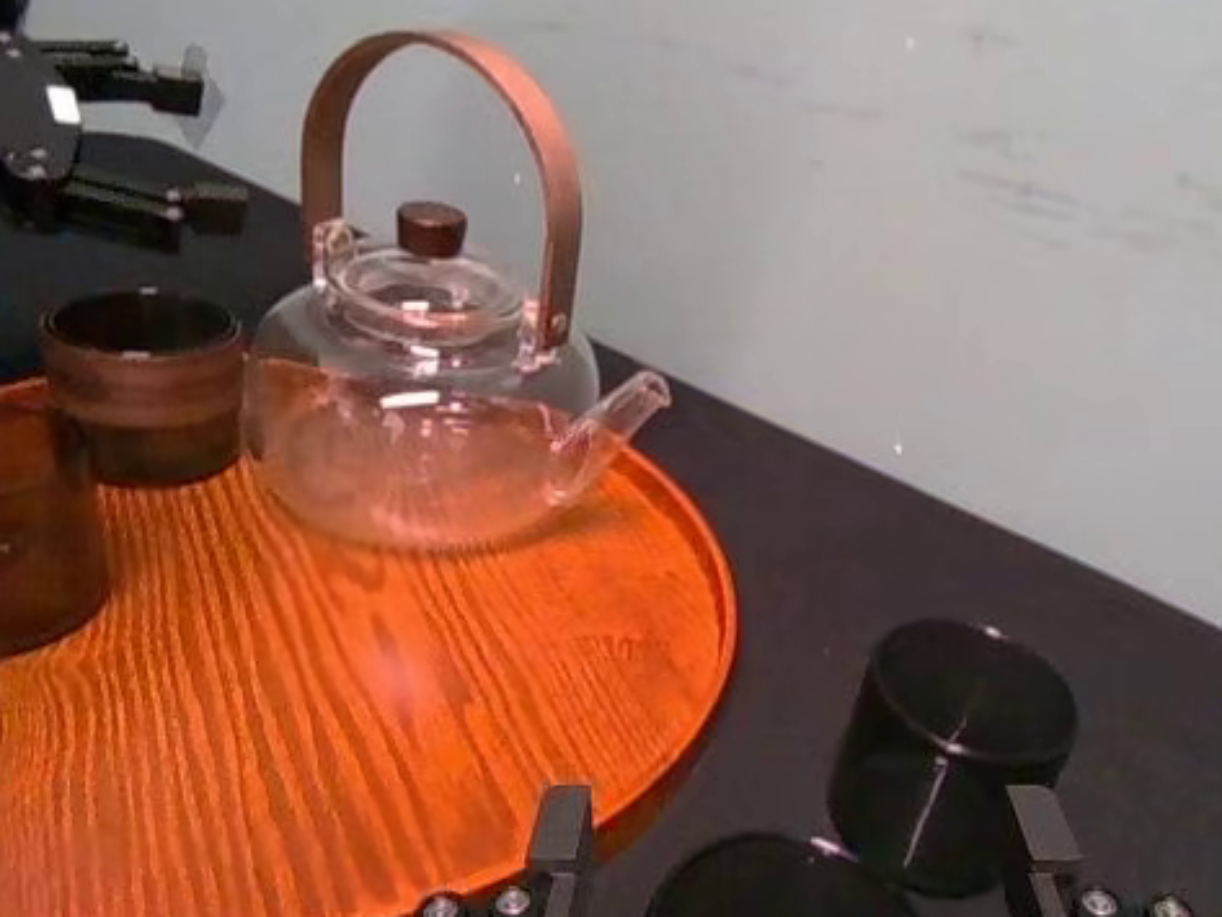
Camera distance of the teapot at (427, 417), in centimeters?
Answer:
It's about 37.6 cm away.
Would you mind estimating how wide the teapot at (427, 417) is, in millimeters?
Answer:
Something like 140 mm.
